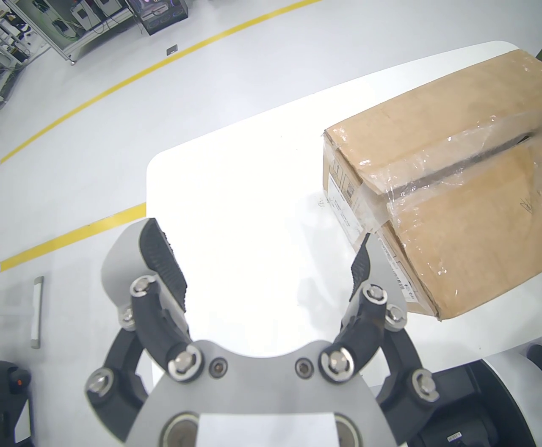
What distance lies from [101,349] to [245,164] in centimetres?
133.0

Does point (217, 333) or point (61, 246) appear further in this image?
point (61, 246)

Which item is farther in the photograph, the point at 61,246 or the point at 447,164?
the point at 61,246

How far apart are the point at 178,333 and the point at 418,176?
24.8 cm

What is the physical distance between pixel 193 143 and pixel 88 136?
1.86 meters

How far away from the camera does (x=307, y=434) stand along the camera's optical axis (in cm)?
4.8

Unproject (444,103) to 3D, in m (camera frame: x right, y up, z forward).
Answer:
(0.216, 0.145, 0.223)

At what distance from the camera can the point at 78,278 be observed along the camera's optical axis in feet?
4.05

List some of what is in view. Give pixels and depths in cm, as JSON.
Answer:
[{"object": "pale printed label", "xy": [347, 207], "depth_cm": 29.0}]

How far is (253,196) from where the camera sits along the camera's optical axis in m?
0.44

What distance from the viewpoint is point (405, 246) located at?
0.615 ft

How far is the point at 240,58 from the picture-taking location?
1.52 meters

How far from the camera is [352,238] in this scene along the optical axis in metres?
0.33

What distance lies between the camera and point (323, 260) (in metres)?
0.37

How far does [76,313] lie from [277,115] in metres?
1.58

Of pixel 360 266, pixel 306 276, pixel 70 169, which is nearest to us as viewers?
pixel 360 266

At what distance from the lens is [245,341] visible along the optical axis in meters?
0.35

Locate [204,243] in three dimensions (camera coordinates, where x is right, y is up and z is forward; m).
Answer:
(-0.126, -0.040, 0.432)
